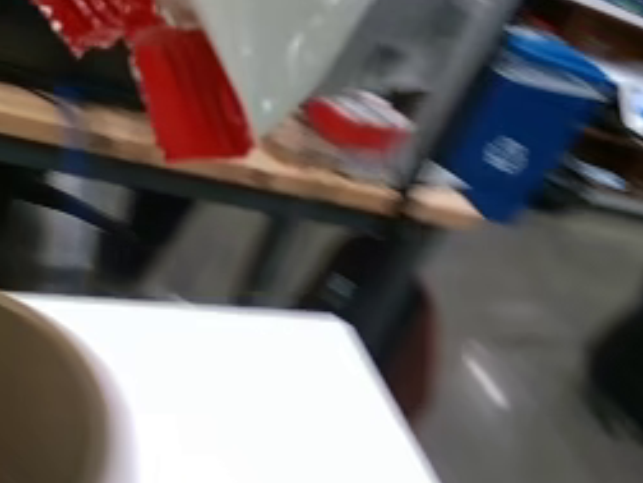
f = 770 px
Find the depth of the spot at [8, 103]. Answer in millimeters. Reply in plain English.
Measured from the camera, the spot at [8, 103] is 932 mm away.

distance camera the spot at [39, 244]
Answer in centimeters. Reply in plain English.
Along the camera's viewing axis, the spot at [39, 244] is 196.7 cm out.

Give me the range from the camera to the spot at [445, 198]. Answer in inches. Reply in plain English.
The z-distance from the camera to the spot at [445, 198] is 47.1 in.

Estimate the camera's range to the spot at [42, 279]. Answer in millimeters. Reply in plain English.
The distance from the camera to the spot at [42, 279] is 1855 mm.

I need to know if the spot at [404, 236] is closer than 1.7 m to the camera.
Yes

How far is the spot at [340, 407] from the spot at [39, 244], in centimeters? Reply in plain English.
The spot at [340, 407] and the spot at [39, 244] sit about 160.0 cm from each other.

